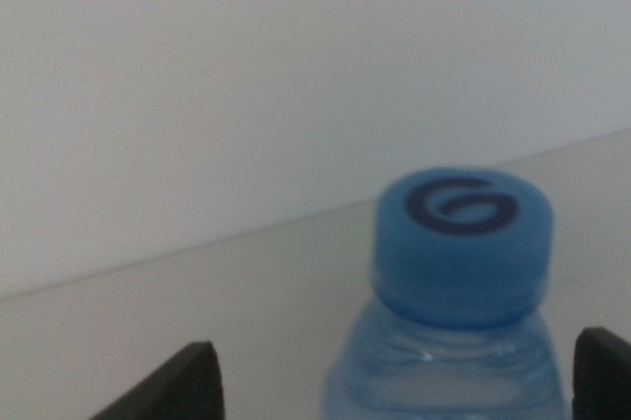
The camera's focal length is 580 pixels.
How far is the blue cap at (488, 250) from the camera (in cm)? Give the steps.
Actual span ~ 11.2 cm
Endpoints: (376, 241), (549, 255)
Span in the image = sqrt((549 - 376)**2 + (255 - 241)**2) = 174 px
Depth = focal length * actual span / span in the image = 580 * 11.2 / 174 = 37.3 cm
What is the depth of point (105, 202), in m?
0.339
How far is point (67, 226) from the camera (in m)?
0.337
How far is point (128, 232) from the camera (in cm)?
35.5
